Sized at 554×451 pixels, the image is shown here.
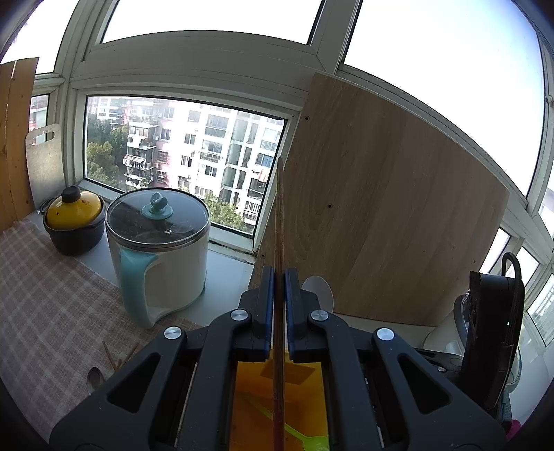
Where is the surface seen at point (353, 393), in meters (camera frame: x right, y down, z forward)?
(0.021, 0.047, 0.041)

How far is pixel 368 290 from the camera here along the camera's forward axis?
386 millimetres

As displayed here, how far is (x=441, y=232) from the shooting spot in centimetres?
33.7

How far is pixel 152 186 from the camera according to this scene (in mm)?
500

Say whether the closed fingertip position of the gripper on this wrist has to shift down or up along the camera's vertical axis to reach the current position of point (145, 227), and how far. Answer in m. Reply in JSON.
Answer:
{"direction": "up", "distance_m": 0.024}

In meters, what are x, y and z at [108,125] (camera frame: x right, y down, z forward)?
(-0.486, -0.268, 0.426)

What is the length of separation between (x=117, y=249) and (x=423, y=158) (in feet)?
1.60

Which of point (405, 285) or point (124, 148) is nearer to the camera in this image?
point (405, 285)

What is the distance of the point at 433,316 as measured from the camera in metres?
0.40

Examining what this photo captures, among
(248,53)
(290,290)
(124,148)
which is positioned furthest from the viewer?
(124,148)

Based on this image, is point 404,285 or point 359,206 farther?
point 404,285

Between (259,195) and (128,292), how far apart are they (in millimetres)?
345

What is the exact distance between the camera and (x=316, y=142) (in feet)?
1.03

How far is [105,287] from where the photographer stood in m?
0.28

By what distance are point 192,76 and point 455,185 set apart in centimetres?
54.3

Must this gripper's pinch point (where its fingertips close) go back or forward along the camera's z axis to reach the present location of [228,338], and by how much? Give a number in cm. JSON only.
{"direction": "back", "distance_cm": 6.5}

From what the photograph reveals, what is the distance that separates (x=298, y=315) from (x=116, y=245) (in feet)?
0.83

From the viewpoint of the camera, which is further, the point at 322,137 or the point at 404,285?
the point at 404,285

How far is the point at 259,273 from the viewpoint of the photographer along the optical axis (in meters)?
0.39

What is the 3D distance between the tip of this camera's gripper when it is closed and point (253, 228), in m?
0.39

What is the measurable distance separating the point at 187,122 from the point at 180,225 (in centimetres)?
27.8

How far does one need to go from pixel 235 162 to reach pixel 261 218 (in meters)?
0.14

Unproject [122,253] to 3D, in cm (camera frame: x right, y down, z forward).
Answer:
(-18.6, 4.1, 20.3)

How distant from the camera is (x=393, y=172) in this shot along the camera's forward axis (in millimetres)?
316

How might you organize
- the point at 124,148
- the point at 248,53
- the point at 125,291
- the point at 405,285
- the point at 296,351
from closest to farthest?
the point at 296,351, the point at 125,291, the point at 248,53, the point at 405,285, the point at 124,148

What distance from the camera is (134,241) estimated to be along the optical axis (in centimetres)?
21.3

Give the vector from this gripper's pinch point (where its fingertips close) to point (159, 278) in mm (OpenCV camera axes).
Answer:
(-154, 43, 110)
